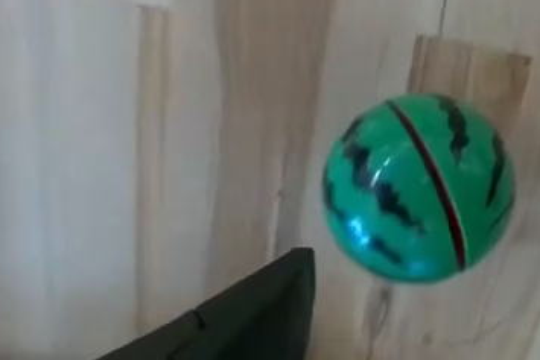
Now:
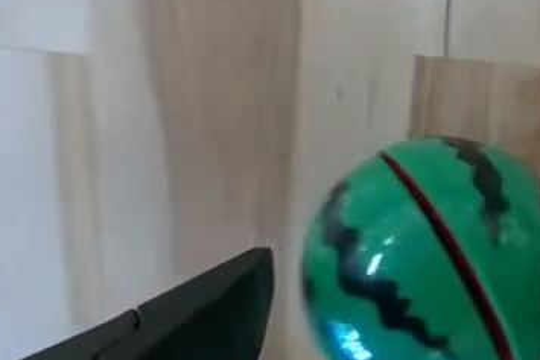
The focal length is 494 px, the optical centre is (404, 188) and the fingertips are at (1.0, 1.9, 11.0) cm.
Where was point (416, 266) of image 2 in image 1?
[405, 175]
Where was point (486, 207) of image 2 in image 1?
[453, 142]
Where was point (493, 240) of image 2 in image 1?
[459, 163]
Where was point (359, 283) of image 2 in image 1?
[368, 184]
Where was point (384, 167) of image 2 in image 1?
[389, 111]
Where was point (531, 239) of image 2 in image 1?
[484, 165]
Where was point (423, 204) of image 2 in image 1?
[414, 137]
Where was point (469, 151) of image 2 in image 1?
[448, 104]
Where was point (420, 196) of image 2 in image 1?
[413, 132]
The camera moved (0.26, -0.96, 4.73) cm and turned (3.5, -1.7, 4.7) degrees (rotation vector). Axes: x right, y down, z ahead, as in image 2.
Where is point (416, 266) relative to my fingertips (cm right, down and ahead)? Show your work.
Match in image 1: (405, 175)
Lens distortion: small
With the camera's turn undone = (405, 175) rotated by (-3.5, 1.7, -4.7) degrees = (420, 205)
Shift in y = 205 − 266 = -61 px
Pixels from centre = 205 − 188 = 17 px
Depth = (focal length × move down − pixels from centre × move ahead) / shift = (494 × (-0.96) − 17 × 4.73) / (-61) = (-474.24 − 80.41) / (-61) = -554.65 / (-61) = 9.1 cm
Right of the camera = (x − centre x) × depth / focal length = (416 − 404) × 9.1 / 494 = 0.2 cm
Down from the camera = (y − centre y) × depth / focal length = (266 − 188) × 9.1 / 494 = 1.4 cm
Offset = (right, down, depth) − fingertips = (0.2, 1.4, 9.1) − (1.0, 1.9, 11.0) = (-0.8, -0.5, -1.9) cm
Between the fingers? maybe
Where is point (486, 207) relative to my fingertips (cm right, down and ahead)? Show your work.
Match in image 1: (453, 142)
Lens distortion: small
With the camera's turn undone = (453, 142) rotated by (-3.5, 1.7, -4.7) degrees = (465, 168)
Shift in y = 168 − 207 = -39 px
Pixels from centre = 168 − 188 = -20 px
Depth = (focal length × move down − pixels from centre × move ahead) / shift = (494 × (-0.96) − (-20) × 4.73) / (-39) = (-474.24 − (-94.6)) / (-39) = -379.64 / (-39) = 9.7 cm
Right of the camera = (x − centre x) × depth / focal length = (486 − 404) × 9.7 / 494 = 1.6 cm
Down from the camera = (y − centre y) × depth / focal length = (207 − 188) × 9.7 / 494 = 0.4 cm
Offset = (right, down, depth) − fingertips = (1.6, 0.4, 9.7) − (1.0, 1.9, 11.0) = (0.6, -1.5, -1.3) cm
Between the fingers? no
